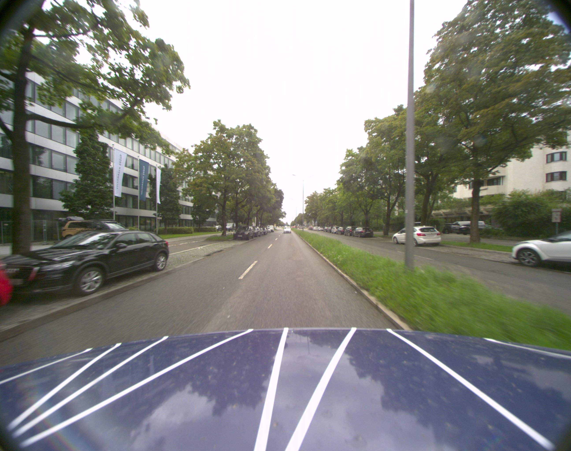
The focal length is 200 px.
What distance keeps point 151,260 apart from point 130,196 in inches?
1322

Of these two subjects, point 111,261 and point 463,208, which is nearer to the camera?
point 111,261

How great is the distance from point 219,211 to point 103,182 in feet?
188

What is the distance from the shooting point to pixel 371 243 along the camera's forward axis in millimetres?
18003

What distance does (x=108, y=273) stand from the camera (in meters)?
5.28

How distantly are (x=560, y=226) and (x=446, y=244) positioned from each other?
8.76 metres

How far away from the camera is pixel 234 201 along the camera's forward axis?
30692mm

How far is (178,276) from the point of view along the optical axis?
23.2 feet

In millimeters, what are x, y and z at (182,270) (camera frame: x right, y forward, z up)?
(-4260, 8181, -1751)

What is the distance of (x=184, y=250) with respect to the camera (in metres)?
14.0

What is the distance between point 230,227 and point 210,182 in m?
32.1

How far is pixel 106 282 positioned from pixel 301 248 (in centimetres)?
1051

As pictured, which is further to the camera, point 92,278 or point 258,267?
point 258,267

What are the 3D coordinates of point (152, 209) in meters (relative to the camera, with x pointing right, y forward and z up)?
(-25.06, 37.35, 3.37)

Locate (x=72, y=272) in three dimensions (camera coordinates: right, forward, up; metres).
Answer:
(-4.75, 4.45, -1.00)

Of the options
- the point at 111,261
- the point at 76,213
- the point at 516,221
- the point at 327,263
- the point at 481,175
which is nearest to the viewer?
the point at 111,261

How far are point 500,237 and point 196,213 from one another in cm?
4968

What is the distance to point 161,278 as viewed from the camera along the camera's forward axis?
698cm

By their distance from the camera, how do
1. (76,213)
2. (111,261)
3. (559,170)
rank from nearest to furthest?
(111,261) → (76,213) → (559,170)

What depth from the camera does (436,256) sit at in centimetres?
1102

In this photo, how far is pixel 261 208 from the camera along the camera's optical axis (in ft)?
157

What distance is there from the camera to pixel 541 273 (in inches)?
287

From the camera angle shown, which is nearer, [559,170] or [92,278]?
[92,278]
